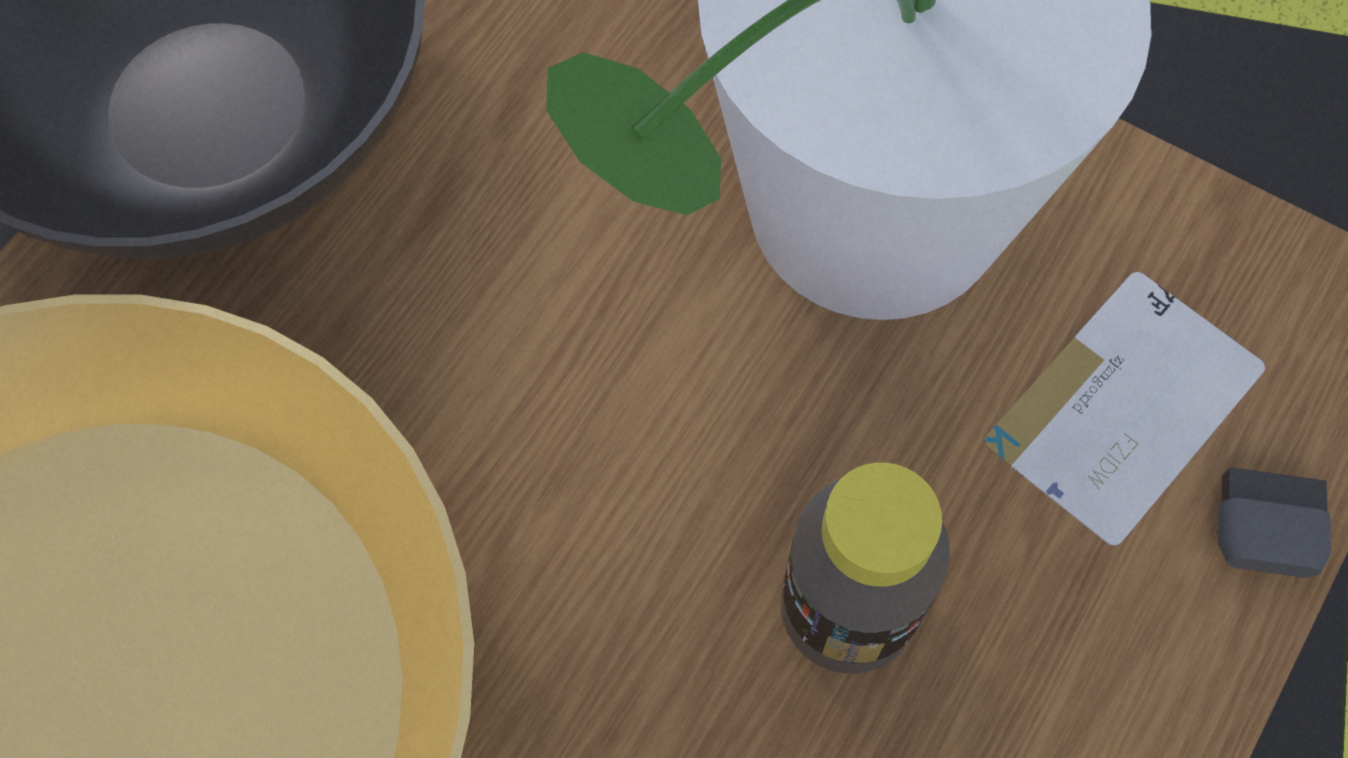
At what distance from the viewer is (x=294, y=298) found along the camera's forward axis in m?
0.52

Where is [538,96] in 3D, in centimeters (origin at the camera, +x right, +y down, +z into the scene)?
(-4.9, -10.3, 54.8)

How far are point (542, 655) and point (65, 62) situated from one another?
279 millimetres

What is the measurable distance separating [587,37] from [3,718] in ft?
0.99

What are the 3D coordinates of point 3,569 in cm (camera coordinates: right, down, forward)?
(-21.1, 6.0, 47.5)

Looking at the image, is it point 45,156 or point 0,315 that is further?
point 45,156

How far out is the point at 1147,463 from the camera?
490 millimetres

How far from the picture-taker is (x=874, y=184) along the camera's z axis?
1.316 ft

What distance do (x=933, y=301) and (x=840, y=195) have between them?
9.9 cm

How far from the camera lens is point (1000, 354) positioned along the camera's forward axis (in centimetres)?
50.6

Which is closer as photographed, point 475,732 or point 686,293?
point 475,732

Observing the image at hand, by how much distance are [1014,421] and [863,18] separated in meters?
0.15

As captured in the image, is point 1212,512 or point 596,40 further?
point 596,40

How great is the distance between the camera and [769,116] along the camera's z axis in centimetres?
41.0

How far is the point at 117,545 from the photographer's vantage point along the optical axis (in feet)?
1.57

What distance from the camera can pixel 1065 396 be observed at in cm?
49.9

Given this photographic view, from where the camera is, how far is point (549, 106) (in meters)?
0.32
